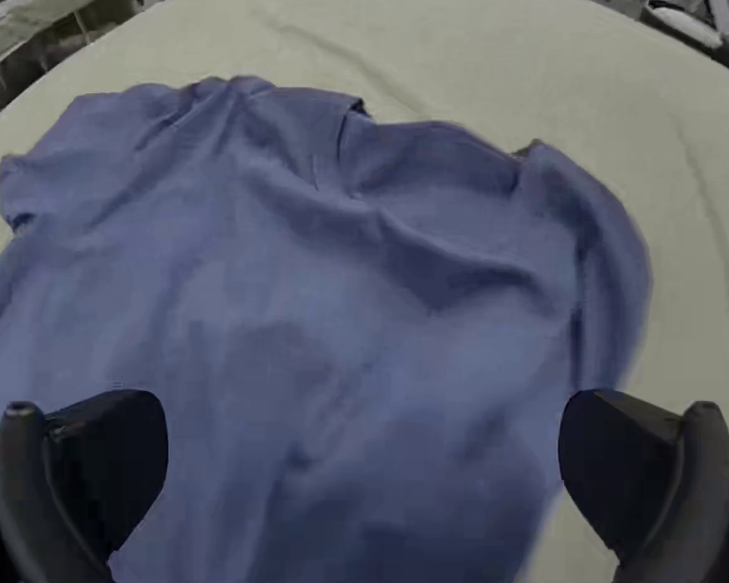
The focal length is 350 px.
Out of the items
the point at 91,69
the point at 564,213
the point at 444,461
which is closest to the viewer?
the point at 444,461

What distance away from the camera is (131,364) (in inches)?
6.63

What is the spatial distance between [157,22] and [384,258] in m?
0.579

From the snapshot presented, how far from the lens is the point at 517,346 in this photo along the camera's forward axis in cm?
16.9

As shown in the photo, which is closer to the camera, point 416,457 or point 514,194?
point 416,457

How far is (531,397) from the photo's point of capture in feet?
0.515

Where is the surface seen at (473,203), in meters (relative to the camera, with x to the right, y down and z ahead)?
(0.068, -0.053, 0.208)

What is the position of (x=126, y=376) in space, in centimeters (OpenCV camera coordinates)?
(-12.9, 5.3, 16.5)

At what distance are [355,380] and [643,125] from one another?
14.61 inches

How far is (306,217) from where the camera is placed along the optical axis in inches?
8.07

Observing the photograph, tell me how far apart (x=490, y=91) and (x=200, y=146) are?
0.839ft

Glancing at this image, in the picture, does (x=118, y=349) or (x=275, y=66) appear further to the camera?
(x=275, y=66)

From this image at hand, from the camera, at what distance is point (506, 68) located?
11.71 inches

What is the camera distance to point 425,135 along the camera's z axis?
212 millimetres

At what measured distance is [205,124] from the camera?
241 mm

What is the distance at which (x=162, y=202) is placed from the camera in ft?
0.719

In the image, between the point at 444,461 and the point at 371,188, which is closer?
the point at 444,461

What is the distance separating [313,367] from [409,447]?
58mm

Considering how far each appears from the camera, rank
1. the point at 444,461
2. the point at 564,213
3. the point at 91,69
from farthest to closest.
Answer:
the point at 91,69 → the point at 564,213 → the point at 444,461

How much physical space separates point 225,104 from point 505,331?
263mm

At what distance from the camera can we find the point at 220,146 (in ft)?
0.774

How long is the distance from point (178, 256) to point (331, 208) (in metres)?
0.101

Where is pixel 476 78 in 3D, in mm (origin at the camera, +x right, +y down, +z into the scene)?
(110, -199, 283)
